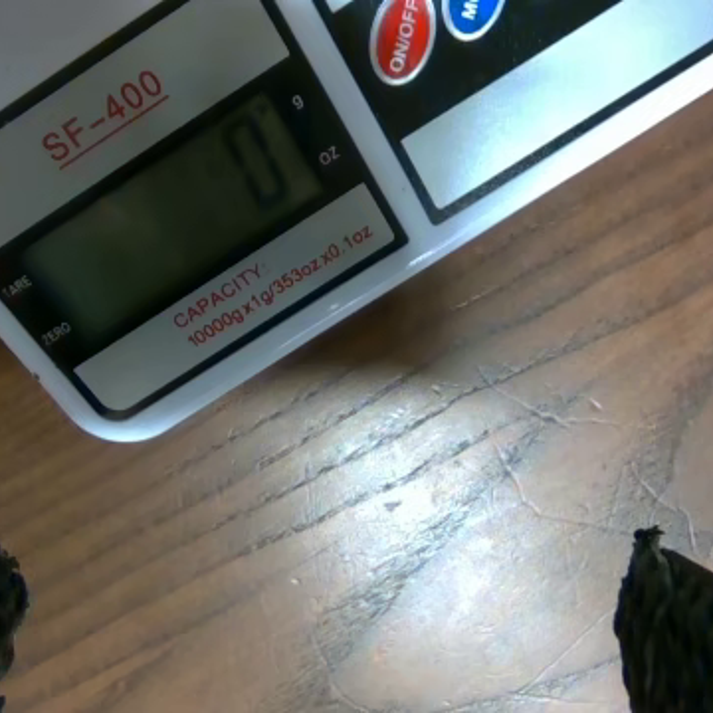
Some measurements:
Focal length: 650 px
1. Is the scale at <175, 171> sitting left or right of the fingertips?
That's left.
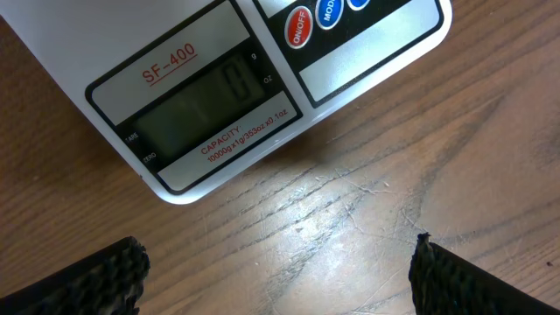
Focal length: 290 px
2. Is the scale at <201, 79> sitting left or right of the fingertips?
That's left.
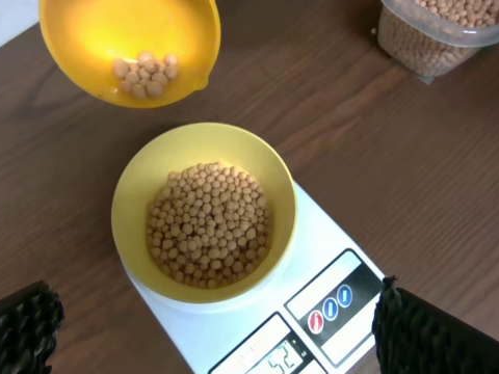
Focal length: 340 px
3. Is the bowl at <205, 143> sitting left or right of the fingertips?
That's left.
